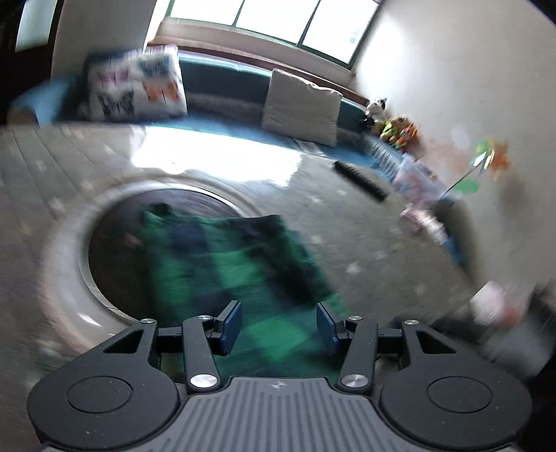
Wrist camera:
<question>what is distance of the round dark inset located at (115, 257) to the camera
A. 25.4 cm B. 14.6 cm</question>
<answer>A. 25.4 cm</answer>
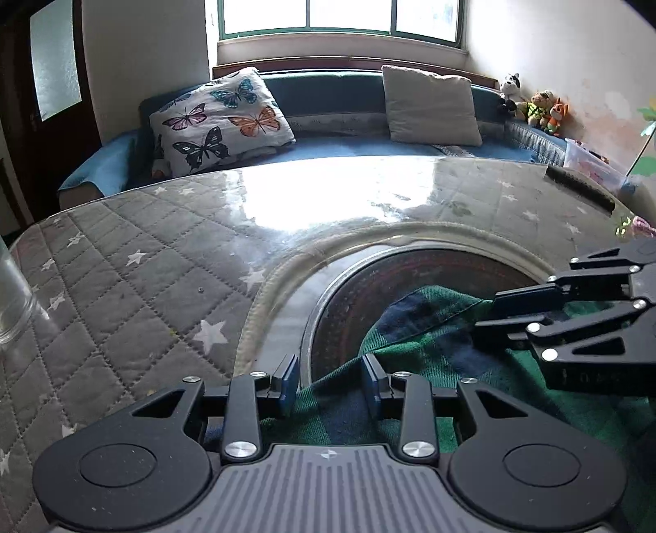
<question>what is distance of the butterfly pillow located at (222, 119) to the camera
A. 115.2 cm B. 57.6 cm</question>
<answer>A. 115.2 cm</answer>
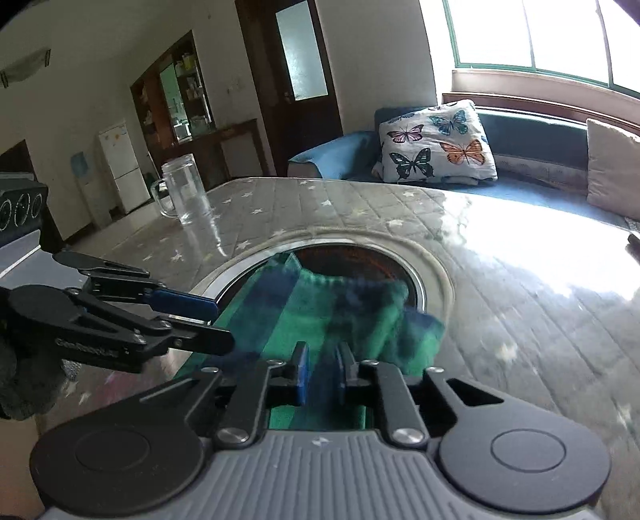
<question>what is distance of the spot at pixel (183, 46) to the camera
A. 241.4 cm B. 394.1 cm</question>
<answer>A. 241.4 cm</answer>
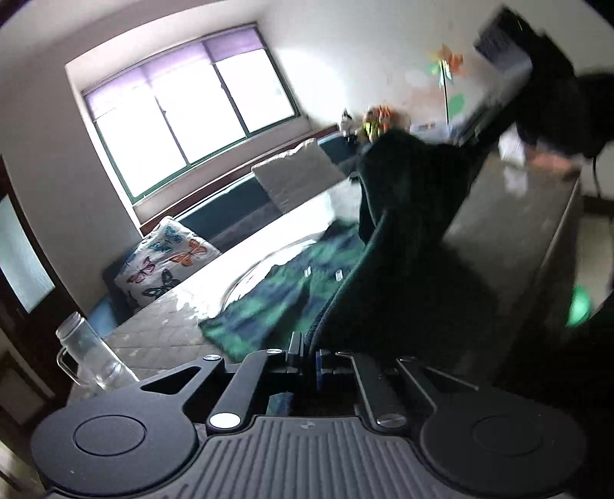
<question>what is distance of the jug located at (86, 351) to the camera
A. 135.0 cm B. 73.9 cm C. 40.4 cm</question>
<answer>C. 40.4 cm</answer>
